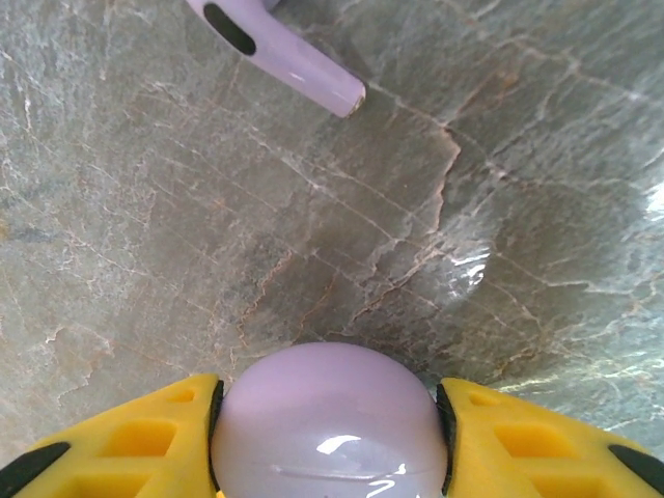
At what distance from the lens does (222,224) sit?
0.09 m

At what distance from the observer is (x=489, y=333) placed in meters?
0.08

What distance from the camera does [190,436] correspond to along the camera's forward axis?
0.216 feet

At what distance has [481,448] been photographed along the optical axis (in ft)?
0.21

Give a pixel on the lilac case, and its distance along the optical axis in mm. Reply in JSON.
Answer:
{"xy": [330, 441], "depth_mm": 74}

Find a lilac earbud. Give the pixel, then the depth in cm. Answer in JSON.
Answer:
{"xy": [280, 52], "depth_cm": 5.3}

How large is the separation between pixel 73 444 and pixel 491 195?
0.08 meters

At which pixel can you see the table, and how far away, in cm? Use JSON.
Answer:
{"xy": [467, 208], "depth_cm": 6.8}

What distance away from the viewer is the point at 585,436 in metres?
0.07

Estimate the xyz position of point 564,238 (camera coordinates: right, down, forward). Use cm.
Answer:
(3.7, -0.1, 6.6)

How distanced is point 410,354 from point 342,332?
0.054 feet

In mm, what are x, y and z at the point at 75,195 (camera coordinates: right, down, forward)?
(-67, -13, 103)

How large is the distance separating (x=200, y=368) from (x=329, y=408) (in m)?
0.07

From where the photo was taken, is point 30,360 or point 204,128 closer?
point 204,128

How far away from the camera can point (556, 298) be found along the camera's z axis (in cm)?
7.2

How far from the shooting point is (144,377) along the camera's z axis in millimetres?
152

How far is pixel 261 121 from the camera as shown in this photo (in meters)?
0.07
